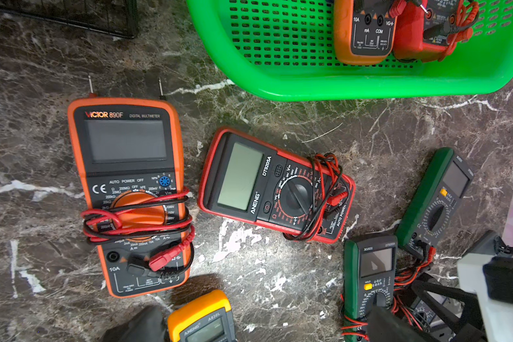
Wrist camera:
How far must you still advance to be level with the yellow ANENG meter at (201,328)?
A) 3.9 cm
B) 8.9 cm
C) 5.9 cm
B
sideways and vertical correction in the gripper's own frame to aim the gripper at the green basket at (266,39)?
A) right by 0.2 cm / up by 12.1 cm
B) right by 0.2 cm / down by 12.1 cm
A
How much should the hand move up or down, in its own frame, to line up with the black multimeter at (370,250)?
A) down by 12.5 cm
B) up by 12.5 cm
A
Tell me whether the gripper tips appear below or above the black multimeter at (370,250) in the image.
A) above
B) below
B
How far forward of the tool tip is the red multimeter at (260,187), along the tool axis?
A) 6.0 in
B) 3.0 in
A
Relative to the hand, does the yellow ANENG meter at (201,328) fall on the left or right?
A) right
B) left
B
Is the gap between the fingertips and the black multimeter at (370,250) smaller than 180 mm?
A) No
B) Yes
A
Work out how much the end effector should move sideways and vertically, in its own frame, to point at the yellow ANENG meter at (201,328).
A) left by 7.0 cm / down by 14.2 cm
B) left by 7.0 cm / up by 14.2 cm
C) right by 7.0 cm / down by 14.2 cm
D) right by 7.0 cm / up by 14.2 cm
A
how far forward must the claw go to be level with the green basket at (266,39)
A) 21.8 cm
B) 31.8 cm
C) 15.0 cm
A
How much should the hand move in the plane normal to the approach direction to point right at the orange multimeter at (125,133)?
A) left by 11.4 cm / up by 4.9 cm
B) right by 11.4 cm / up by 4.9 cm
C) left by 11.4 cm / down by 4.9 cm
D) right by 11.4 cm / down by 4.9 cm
A
